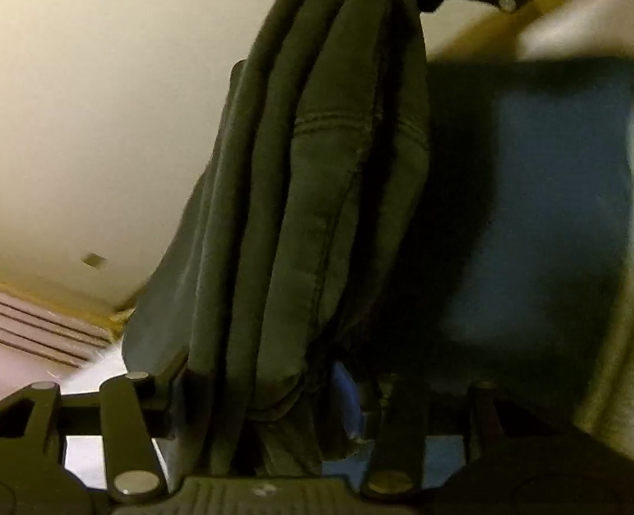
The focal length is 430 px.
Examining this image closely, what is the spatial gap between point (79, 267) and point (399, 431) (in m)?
1.797

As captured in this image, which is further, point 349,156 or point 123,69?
point 123,69

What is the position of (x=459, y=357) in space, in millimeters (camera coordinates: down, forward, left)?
(47, 196, -69)

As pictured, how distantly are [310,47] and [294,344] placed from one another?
0.266 feet

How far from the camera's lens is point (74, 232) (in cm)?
144.4

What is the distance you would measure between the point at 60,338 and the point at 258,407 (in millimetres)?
1731

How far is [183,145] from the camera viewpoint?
1309mm

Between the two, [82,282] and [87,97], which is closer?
[87,97]

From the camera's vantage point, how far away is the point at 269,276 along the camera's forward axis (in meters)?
0.113

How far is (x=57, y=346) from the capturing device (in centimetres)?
146.7

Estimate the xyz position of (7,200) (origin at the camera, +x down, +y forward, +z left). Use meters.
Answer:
(-0.209, 1.246, 1.089)

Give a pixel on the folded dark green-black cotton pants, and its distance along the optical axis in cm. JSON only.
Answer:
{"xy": [323, 187], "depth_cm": 11.0}

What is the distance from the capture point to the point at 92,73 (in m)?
1.045

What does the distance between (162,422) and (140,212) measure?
1505 mm

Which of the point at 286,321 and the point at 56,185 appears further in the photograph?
the point at 56,185

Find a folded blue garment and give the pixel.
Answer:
[537, 211]

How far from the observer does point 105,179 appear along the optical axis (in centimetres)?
132.2

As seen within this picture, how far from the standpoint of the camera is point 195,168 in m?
1.383

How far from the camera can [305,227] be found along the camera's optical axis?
0.360ft
